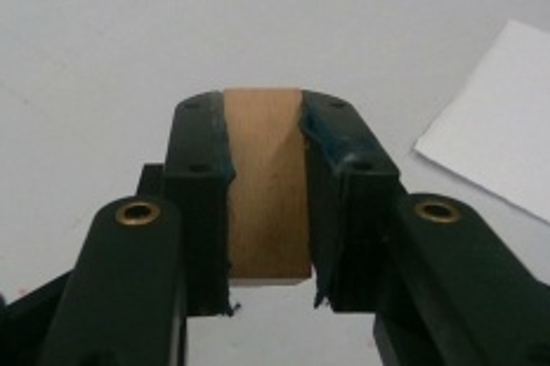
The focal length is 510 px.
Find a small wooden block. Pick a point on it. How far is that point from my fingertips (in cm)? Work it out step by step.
Where the fingertips would meet: pixel (256, 148), depth ≈ 10.8 cm
Small wooden block: pixel (267, 180), depth ≈ 10.2 cm
Ahead = object depth - fingertip depth = 10.2 - 10.8 = -0.6 cm
Right of the fingertips ≈ 0.2 cm
Down from the fingertips ≈ 0.7 cm
Distance = √(ahead² + right² + down²) = √((-0.6)² + 0.2² + 0.7²) = 0.9 cm
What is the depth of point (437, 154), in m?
0.23
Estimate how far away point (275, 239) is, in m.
0.10
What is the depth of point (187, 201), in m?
0.08
